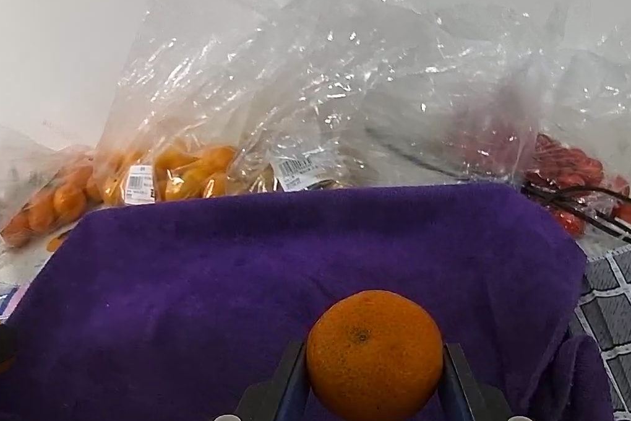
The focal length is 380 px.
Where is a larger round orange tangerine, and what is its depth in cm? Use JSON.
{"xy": [375, 347], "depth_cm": 9.9}
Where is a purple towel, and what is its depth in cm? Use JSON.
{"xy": [169, 308], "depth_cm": 21.2}
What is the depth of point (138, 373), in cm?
17.5
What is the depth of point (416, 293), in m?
0.212
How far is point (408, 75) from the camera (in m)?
0.218
